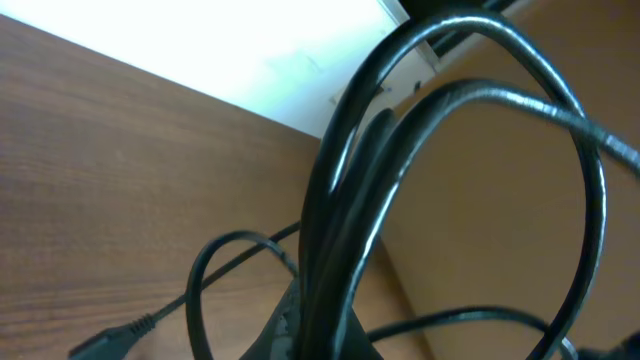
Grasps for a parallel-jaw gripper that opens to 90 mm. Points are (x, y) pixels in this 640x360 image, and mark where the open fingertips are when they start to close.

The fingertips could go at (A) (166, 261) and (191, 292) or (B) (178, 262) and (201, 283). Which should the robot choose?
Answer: B

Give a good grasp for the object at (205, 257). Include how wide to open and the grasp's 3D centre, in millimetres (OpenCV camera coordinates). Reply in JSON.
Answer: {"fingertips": [[197, 241], [214, 261]], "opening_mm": 37, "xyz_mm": [-166, 103, 470]}

